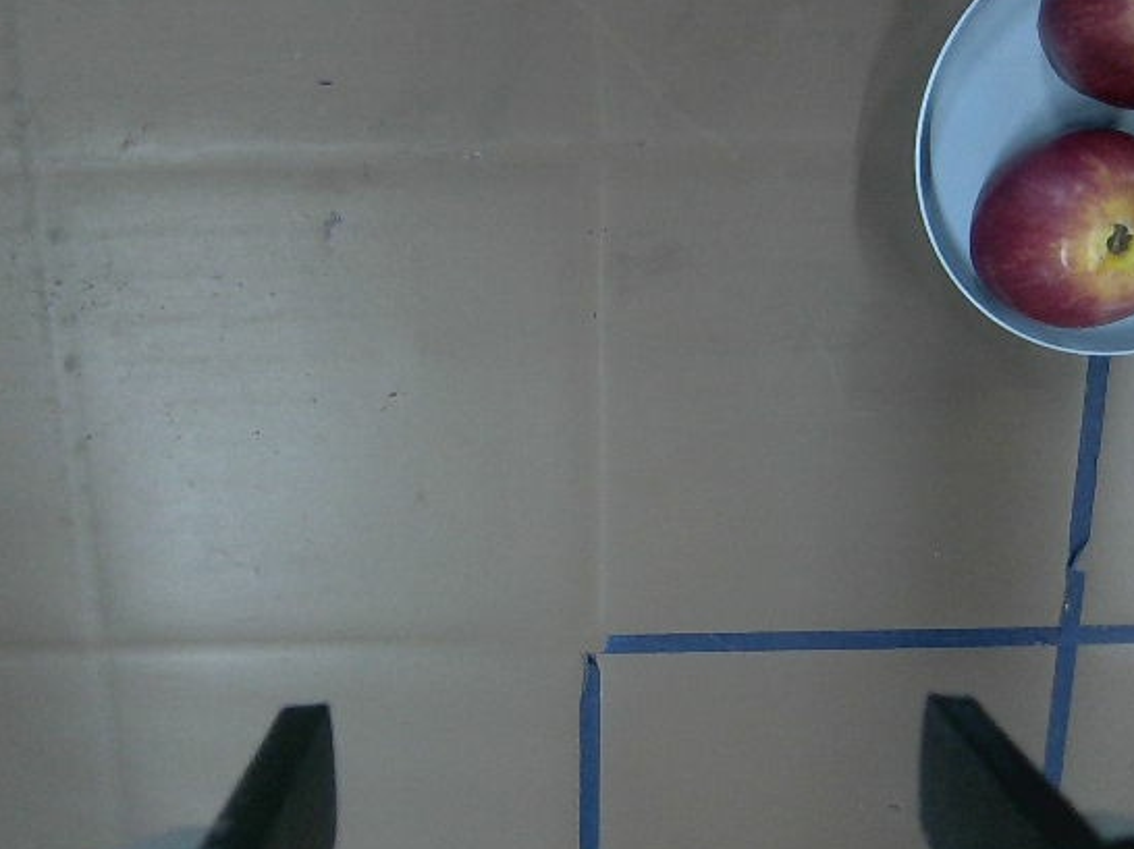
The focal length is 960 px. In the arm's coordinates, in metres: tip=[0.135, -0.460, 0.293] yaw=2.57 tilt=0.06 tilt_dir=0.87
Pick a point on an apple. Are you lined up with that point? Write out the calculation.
Apple: at (1083, 225)
Spot straight below the gripper: (583, 407)
Offset right in the picture ~ 0.188 m
Offset up in the picture ~ 0.081 m
Picture right, in the arm's axes = (cos(yaw), sin(yaw)) = (cos(2.57), sin(2.57)) = (-0.841, 0.541)
Picture up, in the arm's axes = (-sin(yaw), cos(yaw)) = (-0.541, -0.841)
Move = offset right * picture right + offset up * picture up = 0.188 * (-0.841, 0.541) + 0.081 * (-0.541, -0.841) = (-0.202, 0.034) m
Goal = tip + move = (0.135, -0.460) + (-0.202, 0.034) = (-0.067, -0.426) m
Distance to move = sqrt((-0.202)**2 + 0.034**2) = 0.205 m
Lined up (within 0.02 m)? 0.205 >= 0.02, so no
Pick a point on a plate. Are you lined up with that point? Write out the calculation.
Plate: at (995, 100)
Spot straight below the gripper: (583, 407)
Offset right in the picture ~ 0.181 m
Offset up in the picture ~ 0.135 m
Picture right, in the arm's axes = (cos(yaw), sin(yaw)) = (cos(2.57), sin(2.57)) = (-0.841, 0.541)
Picture up, in the arm's axes = (-sin(yaw), cos(yaw)) = (-0.541, -0.841)
Move = offset right * picture right + offset up * picture up = 0.181 * (-0.841, 0.541) + 0.135 * (-0.541, -0.841) = (-0.225, -0.016) m
Goal = tip + move = (0.135, -0.460) + (-0.225, -0.016) = (-0.090, -0.476) m
Distance to move = sqrt((-0.225)**2 + (-0.016)**2) = 0.226 m
Lined up (within 0.02 m)? 0.226 >= 0.02, so no
